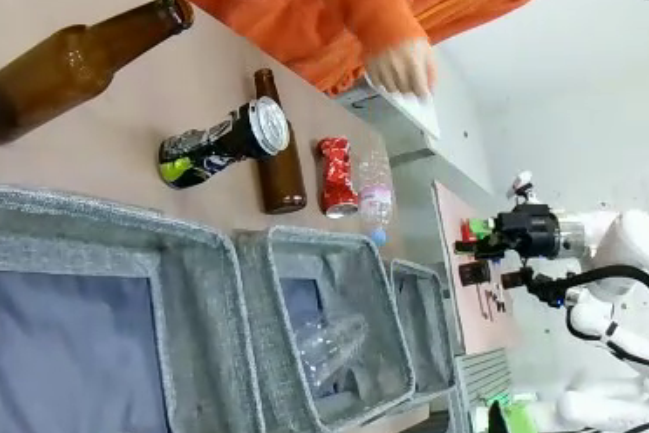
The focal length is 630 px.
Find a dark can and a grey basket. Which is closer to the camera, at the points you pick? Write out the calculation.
Dark can: at (255, 130), depth ~ 56.6 cm
Grey basket: at (46, 238), depth ~ 46.7 cm
Compare the depths: 46.7 < 56.6
Closer: grey basket
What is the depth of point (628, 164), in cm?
313.8
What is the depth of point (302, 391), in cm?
59.1
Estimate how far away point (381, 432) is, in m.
0.987
